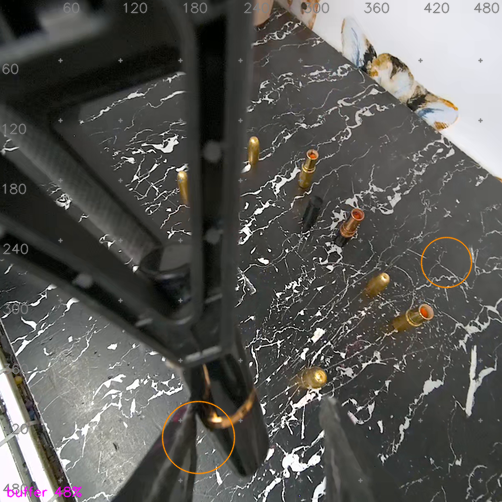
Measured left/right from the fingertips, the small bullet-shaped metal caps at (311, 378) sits 4.7 cm right.
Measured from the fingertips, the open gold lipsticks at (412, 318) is 28.8 cm away.
